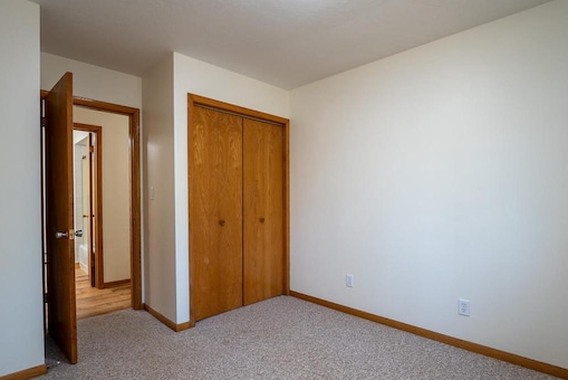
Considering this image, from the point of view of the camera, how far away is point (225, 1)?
7.01 feet

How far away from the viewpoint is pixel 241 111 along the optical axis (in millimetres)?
3384

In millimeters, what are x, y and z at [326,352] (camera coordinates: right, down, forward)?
(314, 1215, 2422)

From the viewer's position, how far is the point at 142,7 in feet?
7.11

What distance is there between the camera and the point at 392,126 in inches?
117

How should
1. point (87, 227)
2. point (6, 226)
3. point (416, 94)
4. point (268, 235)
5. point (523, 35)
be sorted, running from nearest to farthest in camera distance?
point (6, 226) < point (523, 35) < point (416, 94) < point (268, 235) < point (87, 227)

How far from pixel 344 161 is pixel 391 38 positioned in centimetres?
115

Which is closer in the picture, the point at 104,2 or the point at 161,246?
the point at 104,2

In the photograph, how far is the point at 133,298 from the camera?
11.1ft

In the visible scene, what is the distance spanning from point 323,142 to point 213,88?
48.8 inches

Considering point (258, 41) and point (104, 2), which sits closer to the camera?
point (104, 2)

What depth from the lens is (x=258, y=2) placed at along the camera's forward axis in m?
2.15

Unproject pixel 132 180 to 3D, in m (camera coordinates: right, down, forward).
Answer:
(-1.57, -0.09, 3.36)

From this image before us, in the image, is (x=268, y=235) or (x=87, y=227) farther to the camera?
(x=87, y=227)

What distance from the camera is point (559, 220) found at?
216 centimetres

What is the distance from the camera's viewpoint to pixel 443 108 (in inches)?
106

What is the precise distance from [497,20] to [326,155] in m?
1.73

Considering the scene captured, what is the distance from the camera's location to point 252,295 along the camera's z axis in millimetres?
3536

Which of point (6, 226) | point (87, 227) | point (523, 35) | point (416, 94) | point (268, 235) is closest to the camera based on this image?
point (6, 226)

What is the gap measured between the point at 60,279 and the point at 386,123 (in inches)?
115

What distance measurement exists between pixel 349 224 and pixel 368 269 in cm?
47

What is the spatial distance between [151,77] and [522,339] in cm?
374

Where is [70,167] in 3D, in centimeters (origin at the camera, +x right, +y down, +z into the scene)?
(-138, -15, 209)
